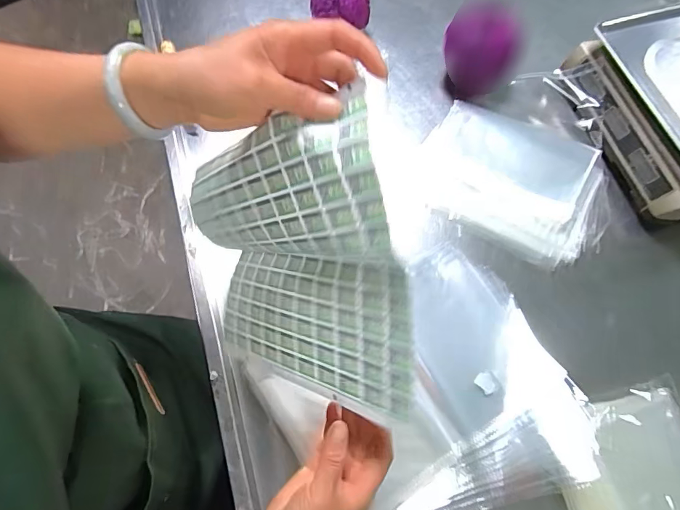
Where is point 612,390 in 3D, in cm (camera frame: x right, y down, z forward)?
(38.1, 18.9, 57.4)

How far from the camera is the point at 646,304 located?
0.641 meters

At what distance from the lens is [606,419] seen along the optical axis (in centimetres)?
55.6

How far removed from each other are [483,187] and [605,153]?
22.6 cm

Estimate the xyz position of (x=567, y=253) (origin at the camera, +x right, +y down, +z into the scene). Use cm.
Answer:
(35.6, -0.3, 64.6)

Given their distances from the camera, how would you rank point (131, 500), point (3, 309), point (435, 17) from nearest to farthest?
point (3, 309), point (131, 500), point (435, 17)

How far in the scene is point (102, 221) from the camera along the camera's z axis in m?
1.482

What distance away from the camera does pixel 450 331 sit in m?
0.596

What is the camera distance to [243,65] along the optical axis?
276 millimetres

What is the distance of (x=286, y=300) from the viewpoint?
413 mm

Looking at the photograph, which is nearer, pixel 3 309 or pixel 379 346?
pixel 3 309

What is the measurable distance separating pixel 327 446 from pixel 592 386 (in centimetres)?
42.7

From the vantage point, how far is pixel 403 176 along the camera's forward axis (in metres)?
0.703

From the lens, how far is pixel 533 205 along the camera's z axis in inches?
26.39

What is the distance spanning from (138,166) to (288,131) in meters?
1.440

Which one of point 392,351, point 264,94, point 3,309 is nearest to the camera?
point 3,309

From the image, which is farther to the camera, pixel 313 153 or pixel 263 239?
pixel 263 239

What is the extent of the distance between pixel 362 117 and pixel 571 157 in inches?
21.44

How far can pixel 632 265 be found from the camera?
66.2cm

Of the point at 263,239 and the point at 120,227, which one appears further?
the point at 120,227

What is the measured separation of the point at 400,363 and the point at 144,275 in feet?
4.539

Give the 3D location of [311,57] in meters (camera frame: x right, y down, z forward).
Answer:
(-0.021, -0.143, 0.298)

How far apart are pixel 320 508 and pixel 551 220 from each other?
0.547 metres
